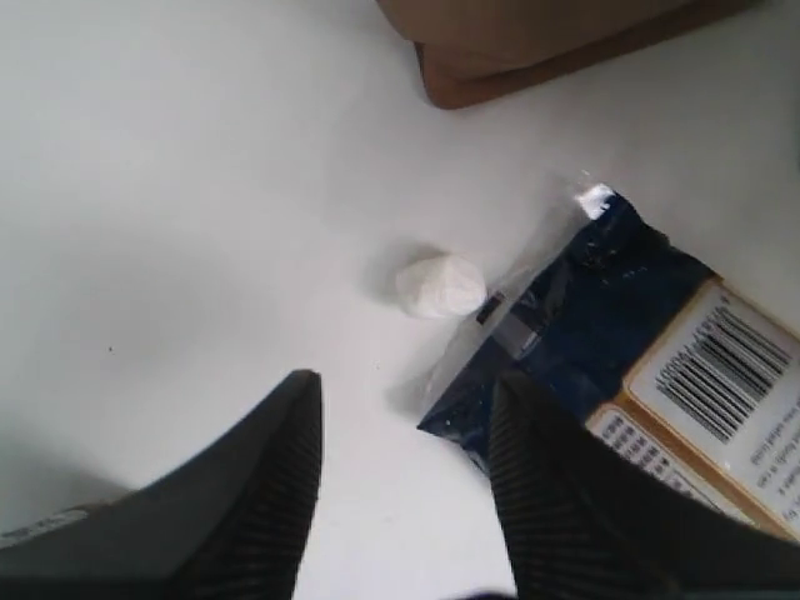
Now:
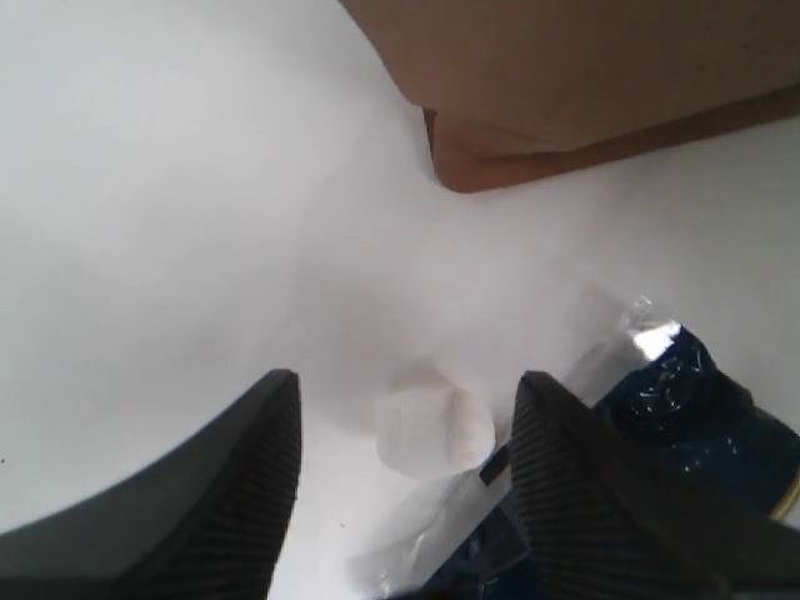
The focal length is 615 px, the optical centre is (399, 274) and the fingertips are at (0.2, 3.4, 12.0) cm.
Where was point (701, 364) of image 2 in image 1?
[631, 220]
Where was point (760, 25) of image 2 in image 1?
out of view
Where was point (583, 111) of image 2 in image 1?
[533, 34]
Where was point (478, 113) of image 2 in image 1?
[456, 41]
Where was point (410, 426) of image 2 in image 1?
[422, 286]
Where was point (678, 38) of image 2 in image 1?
out of view
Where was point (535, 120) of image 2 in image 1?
[498, 44]
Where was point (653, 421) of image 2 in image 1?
[596, 263]
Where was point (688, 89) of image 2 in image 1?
[612, 10]
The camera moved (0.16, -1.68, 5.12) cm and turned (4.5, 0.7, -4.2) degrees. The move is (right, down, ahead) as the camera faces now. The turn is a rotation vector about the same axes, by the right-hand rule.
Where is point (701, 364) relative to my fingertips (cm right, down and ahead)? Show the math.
In image 1: (631, 220)
Lens distortion: small
Without the rotation = (631, 220) rotated by (-4.5, -0.7, 4.2) degrees = (623, 285)
Disparity in y = 285 − 364 = -79 px
Pixels from centre = 285 − 274 = 11 px
Depth = (focal length × move down − pixels from centre × move ahead) / disparity = (615 × (-1.68) − 11 × 5.12) / (-79) = (-1033.2 − 56.32) / (-79) = -1089.52 / (-79) = 13.8 cm
Right of the camera = (x − centre x) × depth / focal length = (701 − 399) × 13.8 / 615 = 6.8 cm
Down from the camera = (y − centre y) × depth / focal length = (364 − 274) × 13.8 / 615 = 2.0 cm
Offset = (right, down, depth) − fingertips = (6.8, 2.0, 13.8) − (0.2, 3.4, 12.0) = (6.6, -1.4, 1.8) cm
Between the fingers? no
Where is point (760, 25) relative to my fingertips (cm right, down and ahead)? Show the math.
In image 1: out of view, so can't triangulate
Estimated depth ≈ 11.5 cm
Right of the camera = (x − centre x) × depth / focal length = (760 − 399) × 11.5 / 615 = 6.8 cm
Down from the camera = (y − centre y) × depth / focal length = (25 − 274) × 11.5 / 615 = -4.7 cm
Offset = (right, down, depth) − fingertips = (6.8, -4.7, 11.5) − (0.2, 3.4, 12.0) = (6.6, -8.1, -0.5) cm
Between the fingers? no
